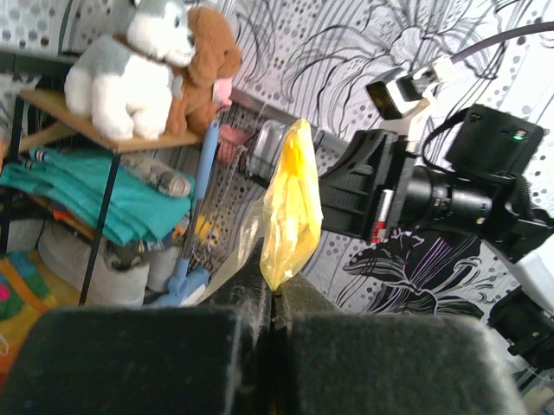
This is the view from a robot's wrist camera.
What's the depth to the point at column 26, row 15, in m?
around 0.500 metres

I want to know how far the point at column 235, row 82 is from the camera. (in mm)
around 899 millimetres

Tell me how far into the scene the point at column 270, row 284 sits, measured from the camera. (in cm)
around 9.6 centimetres

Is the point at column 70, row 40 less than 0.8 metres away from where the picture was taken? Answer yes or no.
yes

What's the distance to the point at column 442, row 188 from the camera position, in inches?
around 11.1 inches

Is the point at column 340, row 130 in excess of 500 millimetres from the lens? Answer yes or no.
yes

